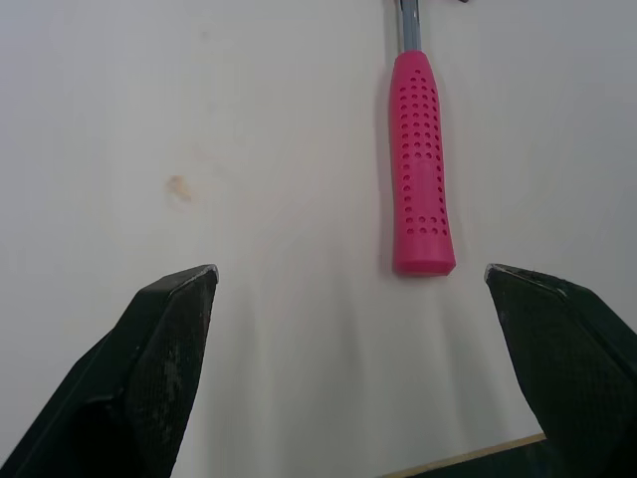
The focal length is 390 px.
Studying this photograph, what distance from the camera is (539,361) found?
78 millimetres

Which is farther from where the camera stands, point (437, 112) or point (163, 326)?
point (437, 112)

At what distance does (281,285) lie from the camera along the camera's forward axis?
0.156 meters

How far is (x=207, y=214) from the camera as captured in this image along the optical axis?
0.159 m

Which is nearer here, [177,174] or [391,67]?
[177,174]

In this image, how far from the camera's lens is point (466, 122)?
0.187 metres

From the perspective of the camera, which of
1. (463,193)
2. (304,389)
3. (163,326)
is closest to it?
(163,326)

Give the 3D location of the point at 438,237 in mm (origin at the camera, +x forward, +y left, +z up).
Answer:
(160, -48, 1)

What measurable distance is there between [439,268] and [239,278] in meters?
0.081

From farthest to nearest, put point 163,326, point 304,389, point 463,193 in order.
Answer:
point 463,193 → point 304,389 → point 163,326

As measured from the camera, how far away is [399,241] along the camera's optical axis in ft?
0.542

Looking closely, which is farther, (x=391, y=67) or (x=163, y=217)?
(x=391, y=67)

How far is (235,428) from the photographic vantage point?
14.2 centimetres

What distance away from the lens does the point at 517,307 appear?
0.086m

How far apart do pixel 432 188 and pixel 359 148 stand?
3.6 cm

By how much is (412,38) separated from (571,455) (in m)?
0.183

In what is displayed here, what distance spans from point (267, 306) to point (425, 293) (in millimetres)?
66

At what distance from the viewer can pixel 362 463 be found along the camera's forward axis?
0.474 ft

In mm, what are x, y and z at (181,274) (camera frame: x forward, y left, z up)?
(88, 31, -8)

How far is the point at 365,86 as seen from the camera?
184mm

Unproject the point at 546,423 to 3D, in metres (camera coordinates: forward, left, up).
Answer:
(0.075, -0.044, -0.036)

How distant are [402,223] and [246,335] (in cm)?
7.8

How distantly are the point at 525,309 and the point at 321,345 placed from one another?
8.7 centimetres
